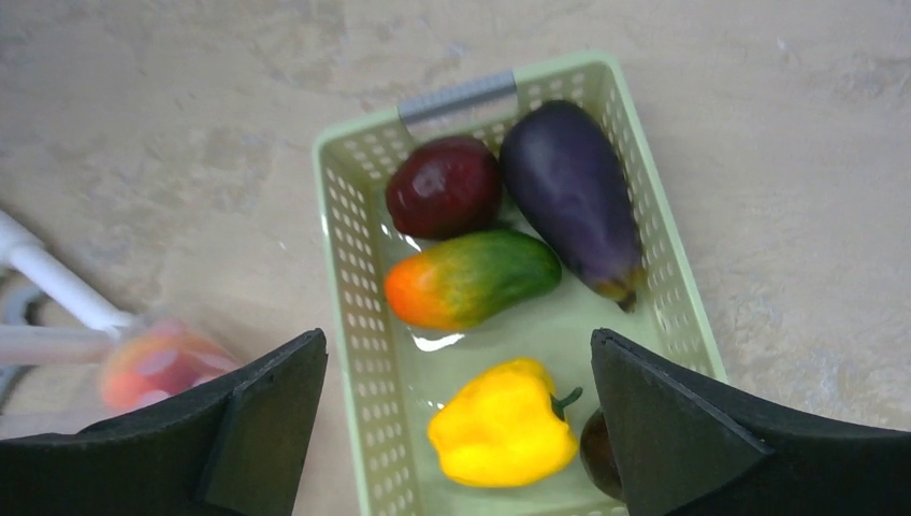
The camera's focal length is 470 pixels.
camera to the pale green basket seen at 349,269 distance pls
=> 0.316 m or so.
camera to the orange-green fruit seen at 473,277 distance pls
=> 0.304 m or so.
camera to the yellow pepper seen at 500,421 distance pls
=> 0.268 m or so.
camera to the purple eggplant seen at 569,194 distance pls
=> 0.294 m or so.
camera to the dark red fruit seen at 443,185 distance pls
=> 0.310 m or so.
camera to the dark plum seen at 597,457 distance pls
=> 0.271 m or so.
